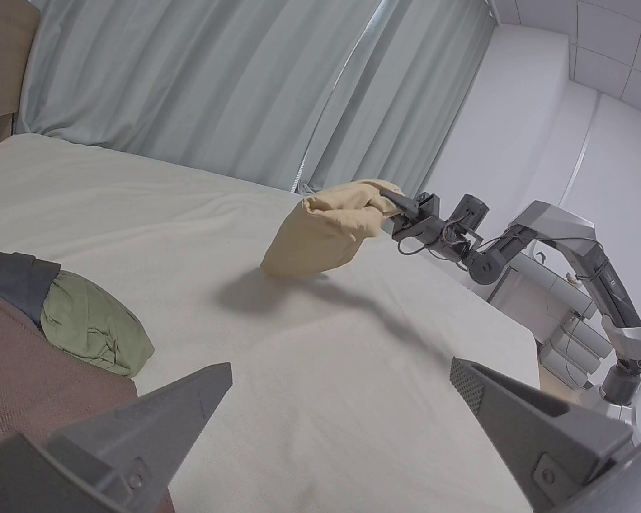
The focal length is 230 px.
Question: Between the point at [427, 120] and the point at [382, 417], what's closest to the camera?
(a) the point at [382, 417]
(b) the point at [427, 120]
Answer: (a)

Question: So how far is the point at [382, 417] from the point at [427, 120]?
(a) 99 cm
(b) 209 cm
Answer: (b)

Question: Which one is closer to the lens, the point at [441, 416] or the point at [367, 429], in this image?
(a) the point at [367, 429]
(b) the point at [441, 416]
Answer: (a)

Question: For this image, is the camera closer to the point at [127, 334] or not, when compared with the point at [479, 315]?
(a) No
(b) Yes
Answer: (b)

Question: Is the point at [438, 64] nearer than 79 cm to the camera or not?
(a) No
(b) Yes
Answer: (a)

